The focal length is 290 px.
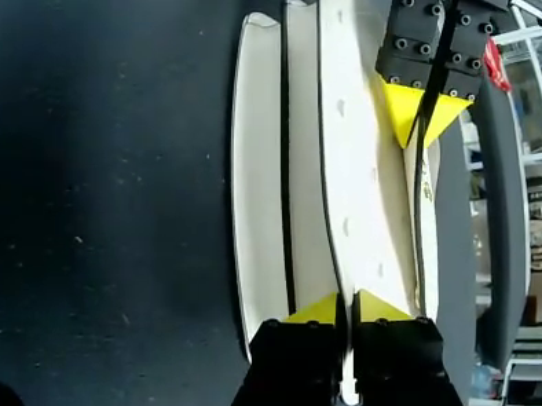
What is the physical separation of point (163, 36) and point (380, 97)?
0.118 meters

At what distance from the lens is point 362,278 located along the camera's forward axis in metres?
0.114

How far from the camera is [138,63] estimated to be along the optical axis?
114mm

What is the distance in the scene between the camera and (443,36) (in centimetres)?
11.0

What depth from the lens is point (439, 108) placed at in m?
0.124

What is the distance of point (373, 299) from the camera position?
95 mm

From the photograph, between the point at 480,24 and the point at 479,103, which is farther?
the point at 479,103

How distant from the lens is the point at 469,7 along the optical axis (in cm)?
9.2

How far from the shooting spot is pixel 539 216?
11.161 ft

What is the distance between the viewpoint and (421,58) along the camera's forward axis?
11.2 cm

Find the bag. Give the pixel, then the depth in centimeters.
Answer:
(350, 158), 11.3 centimeters

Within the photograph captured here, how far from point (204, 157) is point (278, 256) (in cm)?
5.9

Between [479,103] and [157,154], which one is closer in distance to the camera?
[157,154]

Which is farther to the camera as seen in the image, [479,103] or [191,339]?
[479,103]

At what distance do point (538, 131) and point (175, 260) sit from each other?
3058mm

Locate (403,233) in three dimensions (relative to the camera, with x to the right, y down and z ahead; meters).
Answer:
(0.069, 0.017, 0.142)

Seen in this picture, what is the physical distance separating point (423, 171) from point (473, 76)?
0.199 feet

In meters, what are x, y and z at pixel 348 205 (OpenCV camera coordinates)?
(0.030, 0.001, 0.110)
